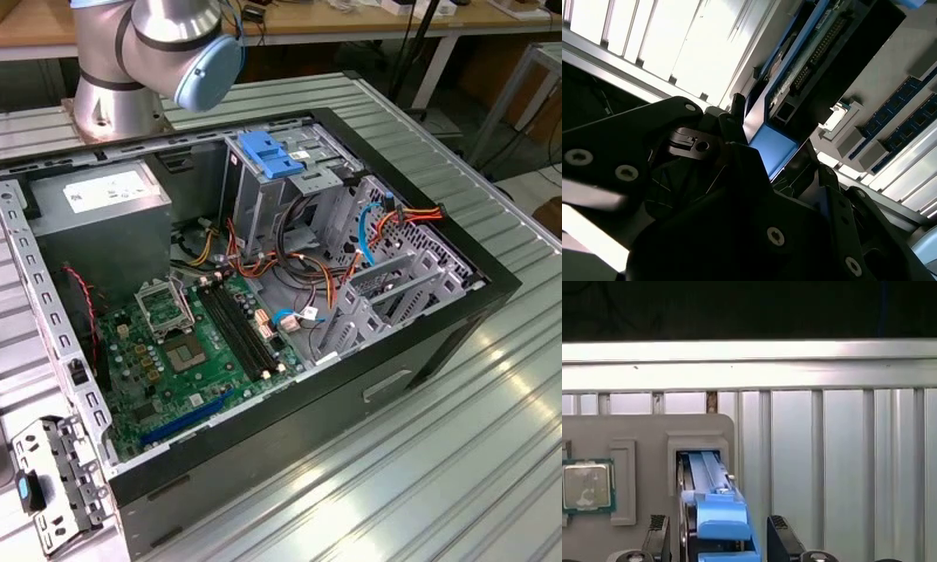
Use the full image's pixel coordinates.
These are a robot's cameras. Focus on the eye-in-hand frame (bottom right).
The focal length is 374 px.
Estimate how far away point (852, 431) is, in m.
0.28
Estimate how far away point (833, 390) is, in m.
0.28
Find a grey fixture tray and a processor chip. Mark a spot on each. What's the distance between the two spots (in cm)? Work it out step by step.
Grey fixture tray: pixel (649, 437), depth ≈ 26.9 cm
Processor chip: pixel (587, 486), depth ≈ 25.5 cm
Difference in the image plane ≈ 5.1 cm
Depth difference = 26.9 − 25.5 = 1.4 cm
Total distance = √(difference in the image plane² + depth difference²) = √(5.1² + 1.4²) = 5.3 cm
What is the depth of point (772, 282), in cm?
111.5
